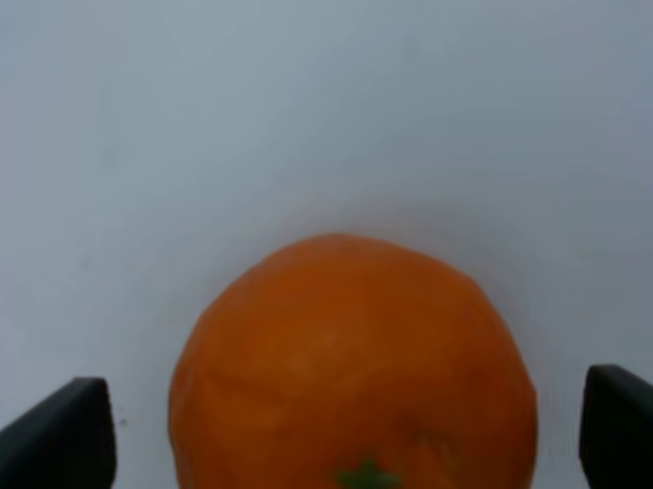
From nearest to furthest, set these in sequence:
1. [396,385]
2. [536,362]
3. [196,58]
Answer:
[396,385] → [196,58] → [536,362]

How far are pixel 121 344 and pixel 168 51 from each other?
2.80 inches

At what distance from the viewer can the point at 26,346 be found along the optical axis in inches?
6.01

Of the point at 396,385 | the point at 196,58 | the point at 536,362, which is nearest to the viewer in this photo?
the point at 396,385

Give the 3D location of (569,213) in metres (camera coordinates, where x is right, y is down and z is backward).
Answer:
(0.058, -0.008, -0.146)

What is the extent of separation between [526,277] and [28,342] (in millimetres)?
123

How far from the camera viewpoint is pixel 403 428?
99 mm

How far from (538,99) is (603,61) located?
1.6cm

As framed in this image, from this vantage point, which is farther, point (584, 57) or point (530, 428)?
point (584, 57)

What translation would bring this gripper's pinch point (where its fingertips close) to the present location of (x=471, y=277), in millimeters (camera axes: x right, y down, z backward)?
(31, -24, -28)

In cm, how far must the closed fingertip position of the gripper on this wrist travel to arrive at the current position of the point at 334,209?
4.7

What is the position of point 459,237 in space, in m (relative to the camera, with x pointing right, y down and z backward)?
(0.032, -0.003, -0.147)

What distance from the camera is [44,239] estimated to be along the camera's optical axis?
14.5 centimetres

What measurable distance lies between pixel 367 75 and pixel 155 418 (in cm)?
10.0

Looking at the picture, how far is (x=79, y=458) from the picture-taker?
0.105 m

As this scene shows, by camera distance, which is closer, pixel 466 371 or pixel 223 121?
pixel 466 371

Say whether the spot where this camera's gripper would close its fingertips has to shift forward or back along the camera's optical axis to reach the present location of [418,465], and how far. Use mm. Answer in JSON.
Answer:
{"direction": "back", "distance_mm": 20}

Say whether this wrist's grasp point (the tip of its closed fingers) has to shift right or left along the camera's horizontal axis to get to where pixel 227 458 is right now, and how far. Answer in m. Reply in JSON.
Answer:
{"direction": "left", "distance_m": 0.021}

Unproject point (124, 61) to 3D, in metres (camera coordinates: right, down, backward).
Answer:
(-0.043, -0.041, -0.134)

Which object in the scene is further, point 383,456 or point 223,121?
point 223,121

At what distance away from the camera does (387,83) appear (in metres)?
0.137

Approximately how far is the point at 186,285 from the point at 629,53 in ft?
0.373

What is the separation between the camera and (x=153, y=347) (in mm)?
154

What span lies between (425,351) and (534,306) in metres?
0.063

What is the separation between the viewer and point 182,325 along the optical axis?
152mm

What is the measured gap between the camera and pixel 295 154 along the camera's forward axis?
141 mm

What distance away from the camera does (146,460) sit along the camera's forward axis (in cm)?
16.3
